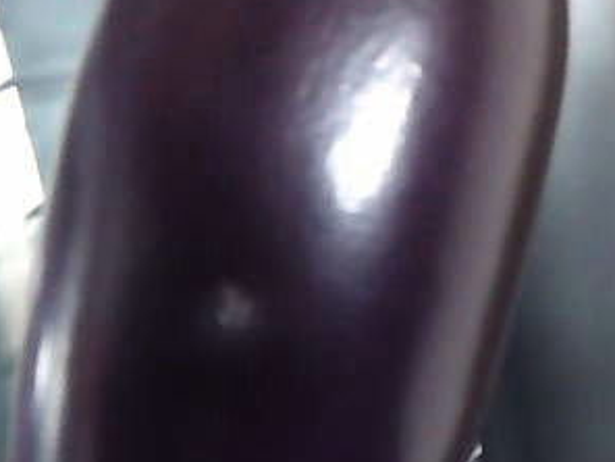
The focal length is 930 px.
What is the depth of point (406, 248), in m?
0.08
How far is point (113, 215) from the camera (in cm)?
8.1
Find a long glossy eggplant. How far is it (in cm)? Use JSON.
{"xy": [306, 146], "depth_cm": 7.5}
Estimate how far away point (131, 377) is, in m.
0.08
